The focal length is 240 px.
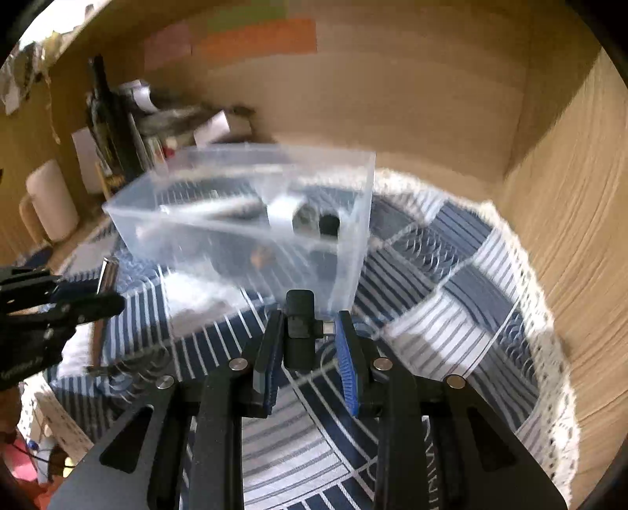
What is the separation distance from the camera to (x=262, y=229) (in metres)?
0.146

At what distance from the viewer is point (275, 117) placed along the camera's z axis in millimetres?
350

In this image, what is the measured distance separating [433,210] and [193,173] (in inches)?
13.36

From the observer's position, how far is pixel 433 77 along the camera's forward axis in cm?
22.9

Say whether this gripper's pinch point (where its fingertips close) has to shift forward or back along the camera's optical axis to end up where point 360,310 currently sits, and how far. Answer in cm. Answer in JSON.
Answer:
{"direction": "forward", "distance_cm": 6.0}

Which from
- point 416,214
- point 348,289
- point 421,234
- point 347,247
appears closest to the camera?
point 347,247

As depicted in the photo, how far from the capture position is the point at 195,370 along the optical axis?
149 millimetres

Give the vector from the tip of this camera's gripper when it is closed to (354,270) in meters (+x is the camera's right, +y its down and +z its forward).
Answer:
(0.026, -0.031, 0.014)

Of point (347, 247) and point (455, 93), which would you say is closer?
point (347, 247)

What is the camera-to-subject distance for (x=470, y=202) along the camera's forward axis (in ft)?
0.995

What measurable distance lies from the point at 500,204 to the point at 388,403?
1.239 ft

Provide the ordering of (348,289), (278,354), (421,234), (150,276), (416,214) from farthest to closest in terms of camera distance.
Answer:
(416,214)
(421,234)
(150,276)
(348,289)
(278,354)

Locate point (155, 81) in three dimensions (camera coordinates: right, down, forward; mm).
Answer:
(-326, -383, 328)

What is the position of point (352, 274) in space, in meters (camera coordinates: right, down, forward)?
(0.027, 0.008, 0.146)

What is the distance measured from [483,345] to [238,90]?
0.479m

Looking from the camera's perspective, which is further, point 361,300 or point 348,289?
point 361,300

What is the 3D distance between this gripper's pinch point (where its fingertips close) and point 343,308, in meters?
0.051

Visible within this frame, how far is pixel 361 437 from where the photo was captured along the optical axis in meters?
0.114

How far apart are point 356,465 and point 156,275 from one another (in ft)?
0.788

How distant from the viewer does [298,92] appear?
0.310 m

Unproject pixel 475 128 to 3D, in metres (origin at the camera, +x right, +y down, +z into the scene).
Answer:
(0.246, -0.194, 0.252)

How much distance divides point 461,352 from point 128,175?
496 millimetres

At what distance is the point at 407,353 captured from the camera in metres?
0.158

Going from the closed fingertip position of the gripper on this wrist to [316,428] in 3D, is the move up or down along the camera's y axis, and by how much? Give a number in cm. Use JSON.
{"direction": "down", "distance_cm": 6.7}

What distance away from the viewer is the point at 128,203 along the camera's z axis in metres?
0.211

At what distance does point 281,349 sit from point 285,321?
0.065 ft

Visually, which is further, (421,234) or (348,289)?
(421,234)
